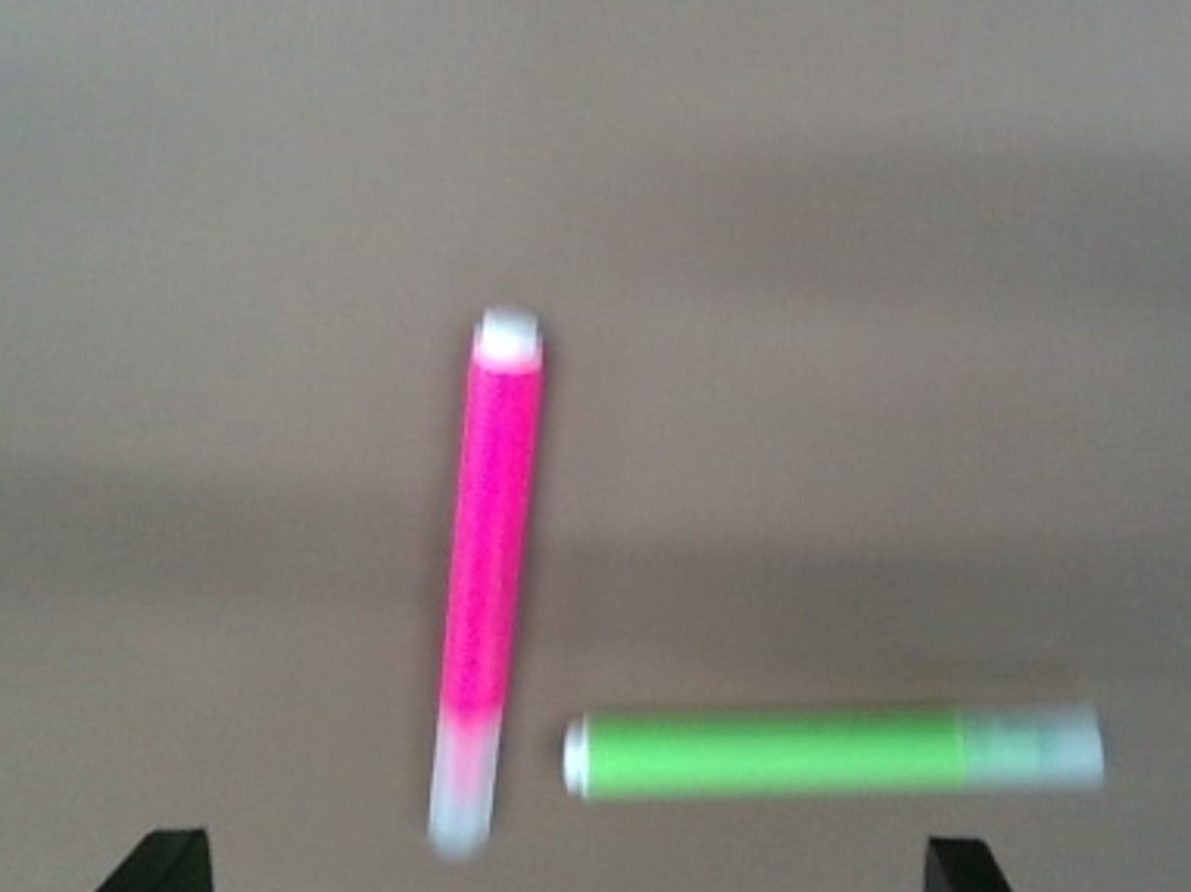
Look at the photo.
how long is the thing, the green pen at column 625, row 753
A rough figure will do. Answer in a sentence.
Taking its longest dimension, the green pen at column 625, row 753 measures about 5 in.
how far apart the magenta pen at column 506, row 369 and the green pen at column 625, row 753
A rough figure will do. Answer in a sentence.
The real-world distance between the magenta pen at column 506, row 369 and the green pen at column 625, row 753 is approximately 4 in.
